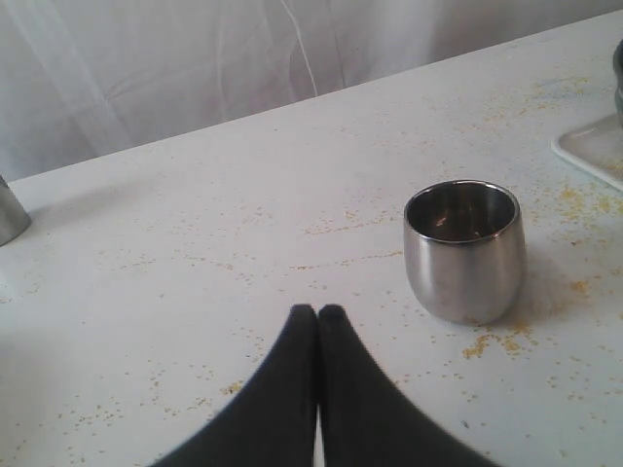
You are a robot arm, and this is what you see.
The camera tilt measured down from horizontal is 36°.
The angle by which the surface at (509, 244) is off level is 86°.
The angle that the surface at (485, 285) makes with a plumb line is 2°.
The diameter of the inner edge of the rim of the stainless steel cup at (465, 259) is 58mm.
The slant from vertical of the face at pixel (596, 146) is 89°.
